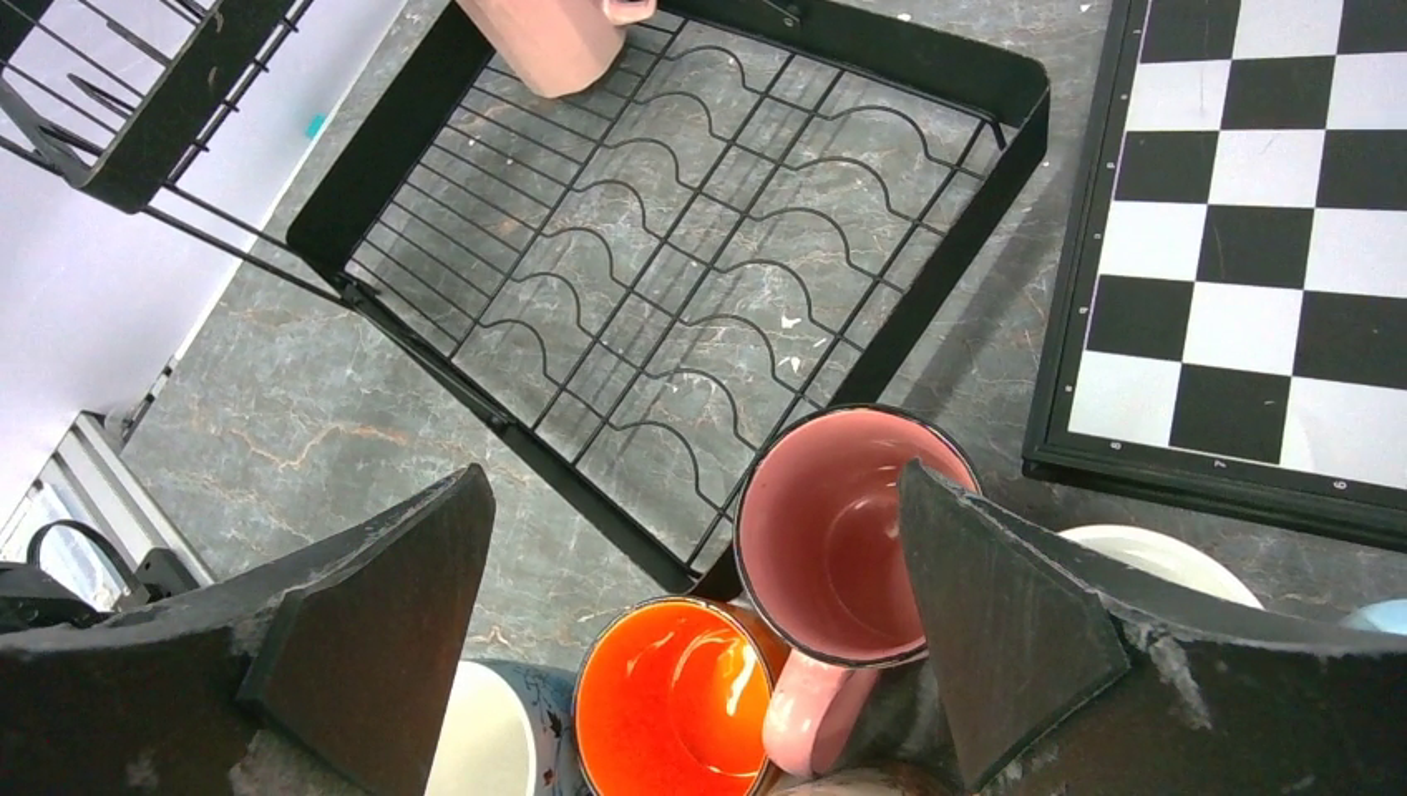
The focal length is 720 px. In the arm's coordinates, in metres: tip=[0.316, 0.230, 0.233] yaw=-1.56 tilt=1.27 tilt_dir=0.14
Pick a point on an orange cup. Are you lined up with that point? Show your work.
Orange cup: at (686, 659)
Going straight down, the gripper lands at: (871, 582)
Gap right in the picture ~ -0.084 m
Gap up in the picture ~ -0.033 m
Picture right, in the arm's axes = (cos(yaw), sin(yaw)) = (cos(-1.56), sin(-1.56)) = (0.011, -1.000)
Picture up, in the arm's axes = (-sin(yaw), cos(yaw)) = (1.000, 0.011)
Move = gap right * picture right + gap up * picture up = -0.084 * (0.011, -1.000) + (-0.033) * (1.000, 0.011) = (-0.034, 0.084) m
Goal = tip + move = (0.316, 0.230) + (-0.034, 0.084) = (0.282, 0.314) m
Length of the move = sqrt((-0.034)**2 + 0.084**2) = 0.091 m
Lined up (within 0.02 m)? 0.091 >= 0.02, so no
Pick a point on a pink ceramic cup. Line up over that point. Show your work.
Pink ceramic cup: at (818, 548)
Going straight down, the gripper lands at: (871, 582)
Gap right in the picture ~ -0.021 m
Gap up in the picture ~ 0.015 m
Picture right, in the arm's axes = (cos(yaw), sin(yaw)) = (cos(-1.56), sin(-1.56)) = (0.011, -1.000)
Picture up, in the arm's axes = (-sin(yaw), cos(yaw)) = (1.000, 0.011)
Move = gap right * picture right + gap up * picture up = -0.021 * (0.011, -1.000) + 0.015 * (1.000, 0.011) = (0.015, 0.021) m
Goal = tip + move = (0.316, 0.230) + (0.015, 0.021) = (0.331, 0.251) m
Length of the move = sqrt(0.015**2 + 0.021**2) = 0.026 m
Already lined up (within 0.02 m)? 0.026 >= 0.02, so no
